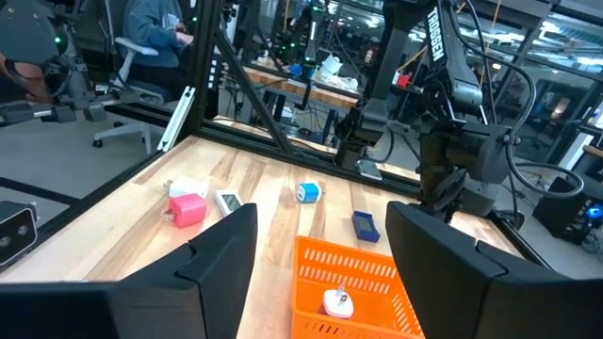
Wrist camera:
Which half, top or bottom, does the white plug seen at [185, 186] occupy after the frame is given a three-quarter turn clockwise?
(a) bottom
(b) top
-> a
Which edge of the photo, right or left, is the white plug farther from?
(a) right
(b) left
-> a
